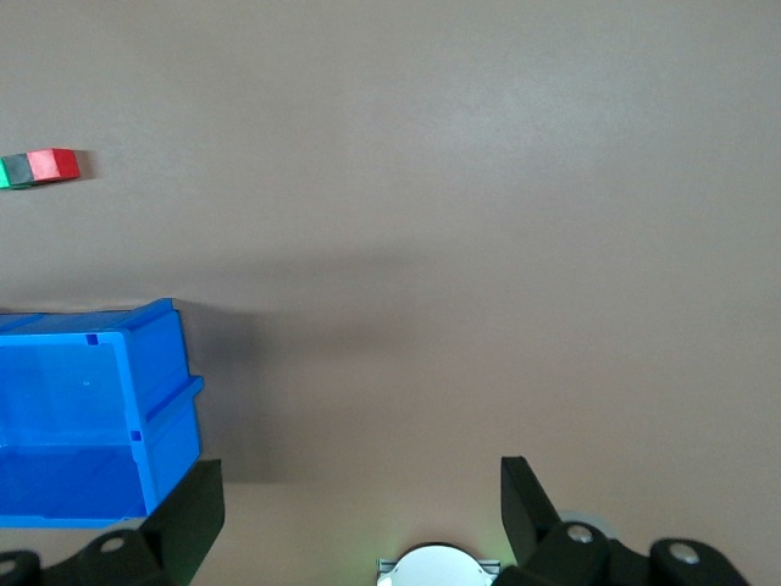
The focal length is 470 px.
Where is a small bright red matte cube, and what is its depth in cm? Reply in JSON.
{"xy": [50, 164], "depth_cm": 57.2}
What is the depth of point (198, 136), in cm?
59.1
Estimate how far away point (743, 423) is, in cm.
61.9
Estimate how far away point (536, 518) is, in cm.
11.4
